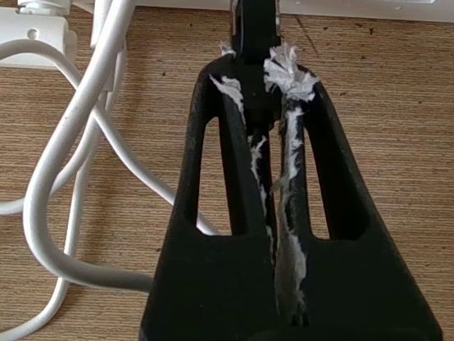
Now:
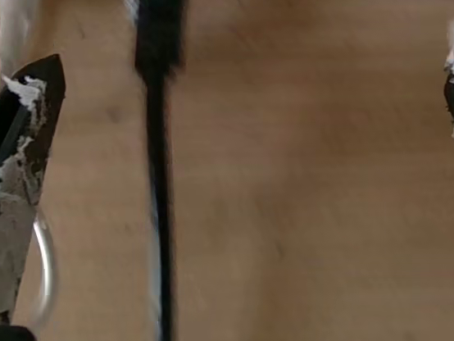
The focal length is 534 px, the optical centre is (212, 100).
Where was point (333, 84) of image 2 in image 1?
[403, 113]
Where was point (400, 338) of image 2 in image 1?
out of view
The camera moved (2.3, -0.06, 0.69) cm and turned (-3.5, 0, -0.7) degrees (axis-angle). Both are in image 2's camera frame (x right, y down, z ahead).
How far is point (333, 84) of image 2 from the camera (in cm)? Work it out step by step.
Match in image 1: (403, 113)
Lens distortion: small
Corrected for the turn = (403, 113) rotated by (3.5, 0, 0.7) degrees = (403, 83)
Shift in x = 403 - 333 = 70 px
Pixels from centre = 403 - 212 = 191 px
Depth = (focal length * move right - pixels from centre * move ahead) / shift = (534 * 2.3 - 191 * 0.69) / 70 = (1228.2 - 131.79) / 70 = 1096.41 / 70 = 15.7 cm
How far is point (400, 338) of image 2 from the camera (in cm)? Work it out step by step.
Match in image 1: out of view, so can't triangulate
Depth: about 14.4 cm
